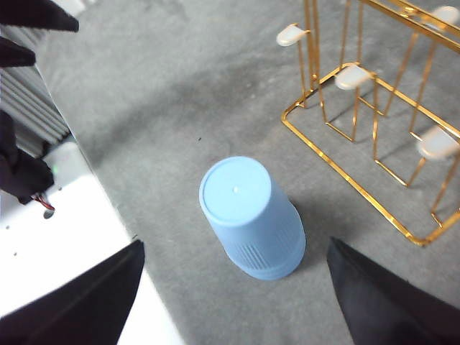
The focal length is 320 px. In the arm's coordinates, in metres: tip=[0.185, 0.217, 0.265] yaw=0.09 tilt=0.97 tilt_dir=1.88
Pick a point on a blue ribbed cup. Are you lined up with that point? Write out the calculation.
Blue ribbed cup: at (254, 221)
Where the gripper would land, going straight down: (309, 328)
Offset right in the picture ≈ -0.017 m
Offset up in the picture ≈ 0.054 m
Picture right, in the arm's axes = (cos(yaw), sin(yaw)) = (cos(0.09), sin(0.09)) = (0.996, 0.090)
Picture up, in the arm's axes = (-sin(yaw), cos(yaw)) = (-0.090, 0.996)
Move = offset right * picture right + offset up * picture up = -0.017 * (0.996, 0.090) + 0.054 * (-0.090, 0.996) = (-0.022, 0.052) m
Goal = tip + move = (0.185, 0.217) + (-0.022, 0.052) = (0.163, 0.269) m
Distance to move = sqrt((-0.022)^2 + 0.052^2) = 0.056 m
Lined up (within 0.02 m)? 0.056 >= 0.02, so no
